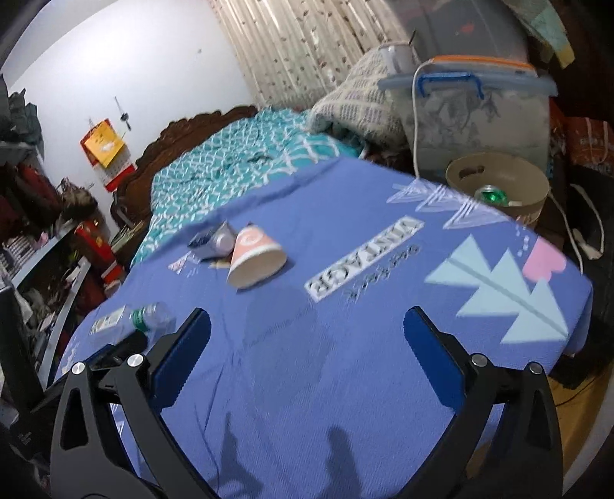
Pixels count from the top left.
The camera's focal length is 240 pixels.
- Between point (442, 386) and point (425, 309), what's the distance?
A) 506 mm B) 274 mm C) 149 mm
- C
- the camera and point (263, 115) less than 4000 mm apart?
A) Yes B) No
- A
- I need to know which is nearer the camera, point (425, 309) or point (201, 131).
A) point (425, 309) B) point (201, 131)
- A
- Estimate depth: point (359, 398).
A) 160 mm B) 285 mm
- A
